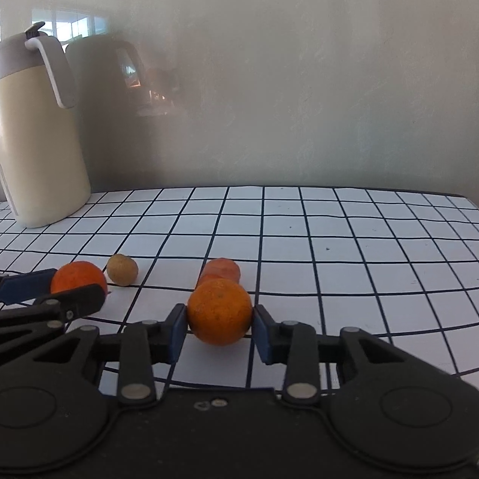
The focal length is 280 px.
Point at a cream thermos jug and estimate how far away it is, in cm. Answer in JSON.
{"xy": [32, 94], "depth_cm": 25.3}
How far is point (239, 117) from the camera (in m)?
0.352
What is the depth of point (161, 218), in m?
0.319
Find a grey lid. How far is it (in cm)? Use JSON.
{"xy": [15, 52], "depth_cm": 21.6}
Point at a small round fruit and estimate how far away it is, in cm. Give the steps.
Pixel: (122, 269)
Edges: (107, 262), (136, 277)
Apparent span = sqrt((136 - 107)^2 + (277 - 262)^2) = 33 px
Real span: about 2.6 cm
Distance = focal length * real span / apparent span = 280 * 2.6 / 33 = 22.1 cm
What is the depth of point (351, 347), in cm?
7.5
